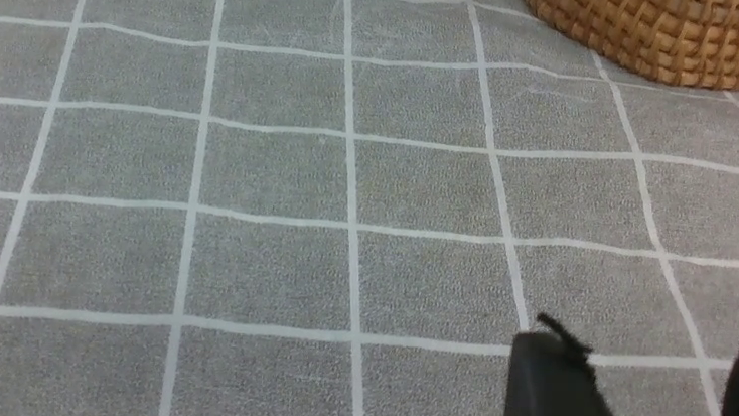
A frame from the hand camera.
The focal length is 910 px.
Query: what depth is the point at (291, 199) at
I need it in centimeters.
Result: 27.5
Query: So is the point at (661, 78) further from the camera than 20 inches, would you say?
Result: no
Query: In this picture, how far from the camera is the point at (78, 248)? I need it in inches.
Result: 9.7
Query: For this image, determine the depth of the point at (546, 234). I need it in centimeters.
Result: 28.6
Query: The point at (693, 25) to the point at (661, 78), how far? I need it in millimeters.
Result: 24
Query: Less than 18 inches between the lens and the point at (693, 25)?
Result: yes
